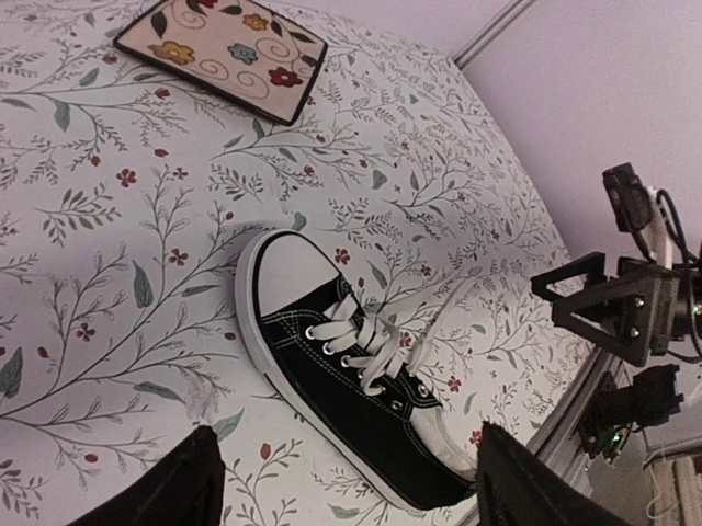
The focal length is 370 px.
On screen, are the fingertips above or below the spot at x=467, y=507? Above
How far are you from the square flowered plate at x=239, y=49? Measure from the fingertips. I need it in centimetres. 42.0
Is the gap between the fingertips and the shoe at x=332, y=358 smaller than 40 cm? Yes
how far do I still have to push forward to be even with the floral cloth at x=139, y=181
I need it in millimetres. 197
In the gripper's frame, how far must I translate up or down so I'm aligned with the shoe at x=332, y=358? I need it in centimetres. down 8.4
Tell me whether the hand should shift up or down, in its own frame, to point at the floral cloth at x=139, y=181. up
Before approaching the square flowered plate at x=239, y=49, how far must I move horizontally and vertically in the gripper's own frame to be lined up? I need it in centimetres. left 12.5; up 14.3
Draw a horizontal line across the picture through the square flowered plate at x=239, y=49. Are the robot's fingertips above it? No
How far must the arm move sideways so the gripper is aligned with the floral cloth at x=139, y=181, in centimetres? left 16.4
